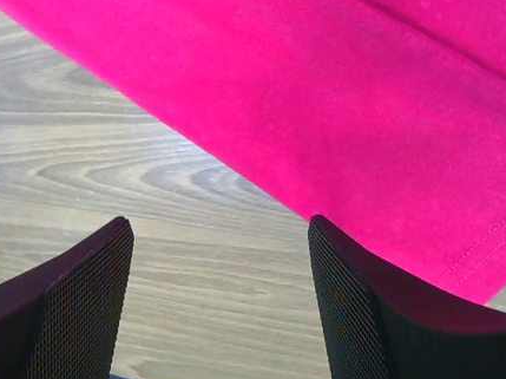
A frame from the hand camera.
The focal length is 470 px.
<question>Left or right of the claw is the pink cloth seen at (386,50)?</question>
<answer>My answer: right.</answer>
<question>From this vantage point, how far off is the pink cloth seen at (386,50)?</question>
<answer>About 20.3 cm.</answer>
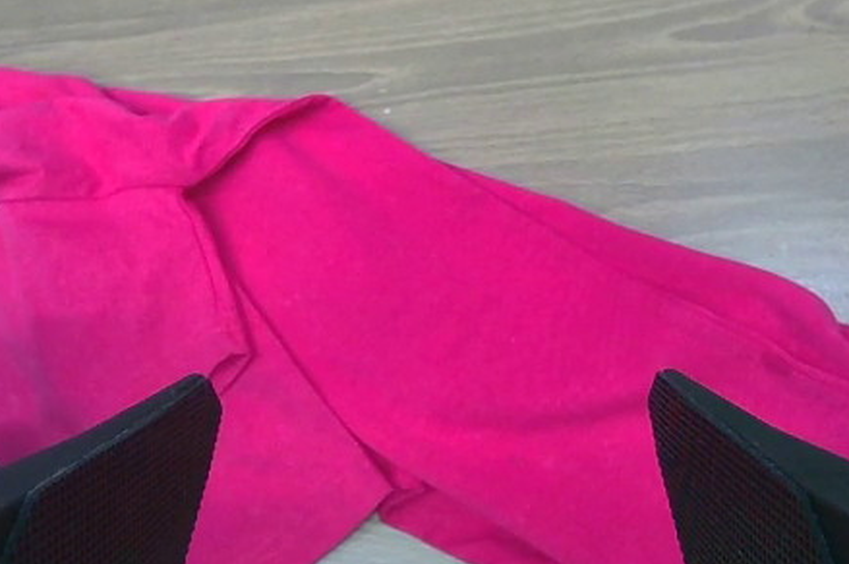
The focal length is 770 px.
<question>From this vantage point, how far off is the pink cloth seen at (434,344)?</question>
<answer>About 34.7 cm.</answer>
